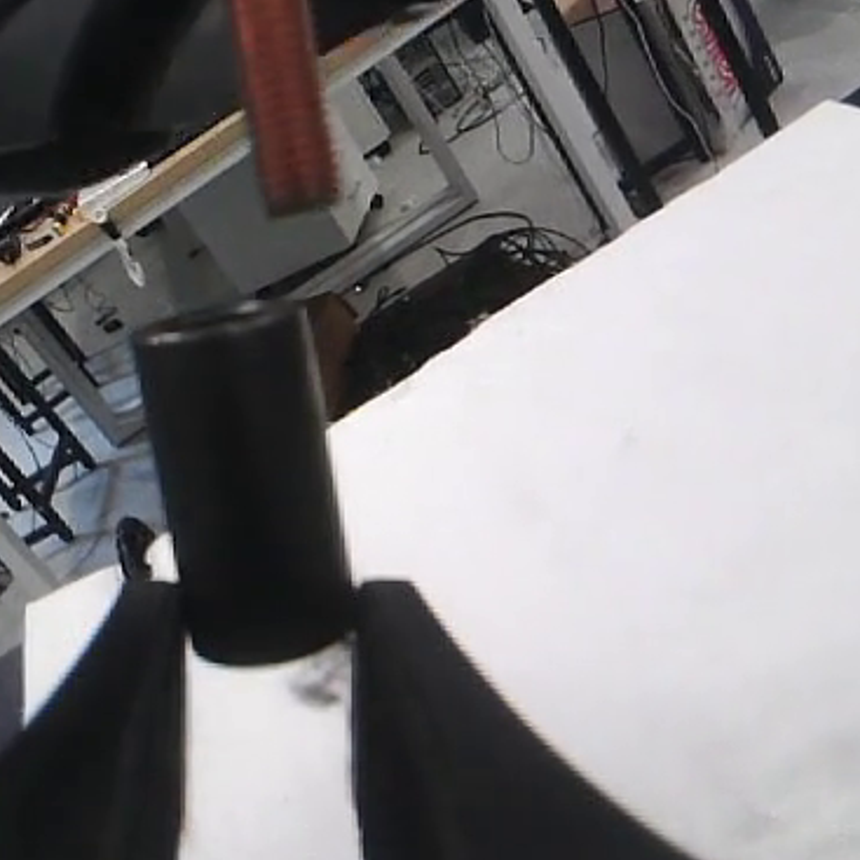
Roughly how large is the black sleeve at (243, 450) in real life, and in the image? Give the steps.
True size ~ 3.5 cm
Endpoints: (217, 309), (282, 661)
Apparent size = sqrt((282 - 217)**2 + (661 - 309)**2) = 358 px
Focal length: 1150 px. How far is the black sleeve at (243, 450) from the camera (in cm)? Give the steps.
Depth = focal length * true size / apparent size = 1150 * 3.5 / 358 = 11.2 cm
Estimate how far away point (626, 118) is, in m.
2.37
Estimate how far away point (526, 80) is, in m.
1.84
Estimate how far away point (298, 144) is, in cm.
12.6
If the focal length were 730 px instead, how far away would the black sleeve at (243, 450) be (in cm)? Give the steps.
Depth = focal length * true size / apparent size = 730 * 3.5 / 358 = 7.1 cm
